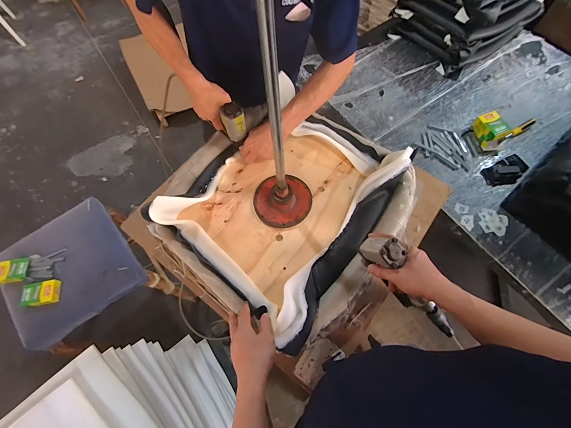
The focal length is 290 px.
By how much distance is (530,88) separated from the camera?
1.246 m

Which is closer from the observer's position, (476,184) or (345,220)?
(345,220)

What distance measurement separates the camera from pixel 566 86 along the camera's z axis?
4.076ft

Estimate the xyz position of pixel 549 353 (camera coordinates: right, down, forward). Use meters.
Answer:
(0.365, 0.193, 0.398)

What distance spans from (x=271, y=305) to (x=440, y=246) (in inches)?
53.98

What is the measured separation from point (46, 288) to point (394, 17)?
1.862 meters

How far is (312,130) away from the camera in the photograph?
30.99 inches

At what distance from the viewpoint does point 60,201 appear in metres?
2.068

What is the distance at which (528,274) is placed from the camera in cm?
93.8

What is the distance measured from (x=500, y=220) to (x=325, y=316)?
0.816 meters

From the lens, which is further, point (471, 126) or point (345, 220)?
point (471, 126)

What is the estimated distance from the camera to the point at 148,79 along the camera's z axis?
86.66 inches

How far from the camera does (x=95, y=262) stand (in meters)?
1.093

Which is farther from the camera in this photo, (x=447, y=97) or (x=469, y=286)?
(x=469, y=286)

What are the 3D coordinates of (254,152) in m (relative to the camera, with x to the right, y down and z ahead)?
(-0.078, -0.155, 0.726)

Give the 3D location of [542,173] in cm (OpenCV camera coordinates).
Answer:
(87.5, -14.0, 98.1)

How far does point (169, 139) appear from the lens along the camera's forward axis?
2221mm

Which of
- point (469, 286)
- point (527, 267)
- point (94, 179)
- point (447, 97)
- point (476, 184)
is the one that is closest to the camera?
point (527, 267)

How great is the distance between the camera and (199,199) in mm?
706

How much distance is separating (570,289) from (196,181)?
47.21 inches

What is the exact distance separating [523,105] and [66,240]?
1951 mm

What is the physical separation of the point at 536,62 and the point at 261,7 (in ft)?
5.180

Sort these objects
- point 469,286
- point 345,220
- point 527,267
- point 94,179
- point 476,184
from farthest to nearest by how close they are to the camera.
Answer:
point 94,179
point 469,286
point 476,184
point 527,267
point 345,220
